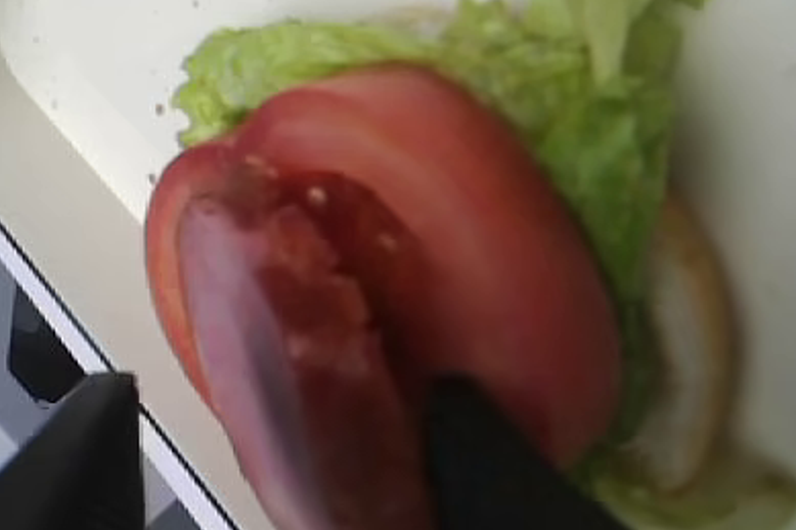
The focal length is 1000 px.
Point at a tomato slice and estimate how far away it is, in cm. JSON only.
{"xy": [483, 228], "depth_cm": 11.6}
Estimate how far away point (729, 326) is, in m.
0.137
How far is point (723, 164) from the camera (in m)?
0.132
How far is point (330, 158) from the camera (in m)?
0.129
